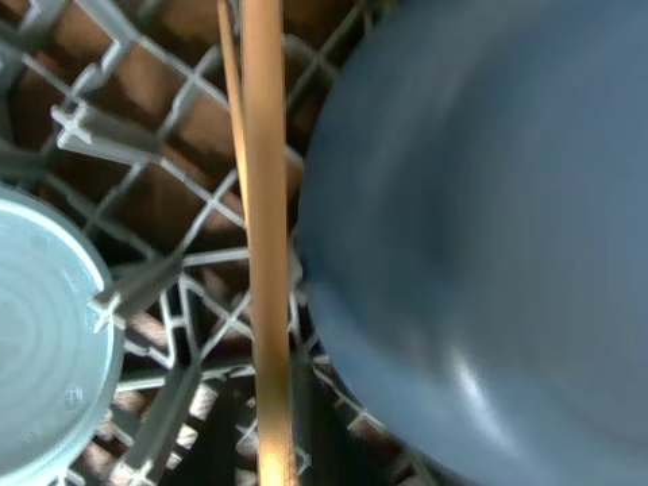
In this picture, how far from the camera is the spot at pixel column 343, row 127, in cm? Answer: 13.6
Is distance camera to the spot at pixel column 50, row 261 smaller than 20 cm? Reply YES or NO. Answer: YES.
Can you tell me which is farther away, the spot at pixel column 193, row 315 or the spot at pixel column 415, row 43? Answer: spot at pixel column 193, row 315
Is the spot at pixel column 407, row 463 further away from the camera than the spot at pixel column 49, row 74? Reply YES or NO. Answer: YES.
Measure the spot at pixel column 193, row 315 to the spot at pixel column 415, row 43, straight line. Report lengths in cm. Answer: 14.7
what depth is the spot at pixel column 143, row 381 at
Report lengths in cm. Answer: 20.0
